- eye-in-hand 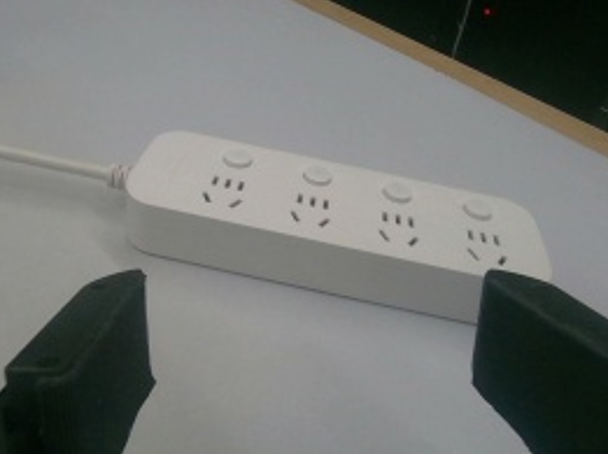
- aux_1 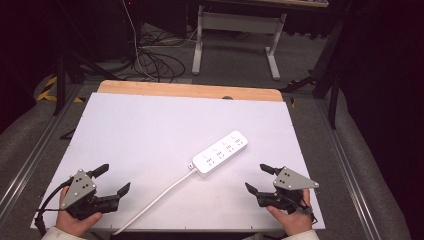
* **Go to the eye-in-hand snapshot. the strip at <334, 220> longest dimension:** 19.4 cm
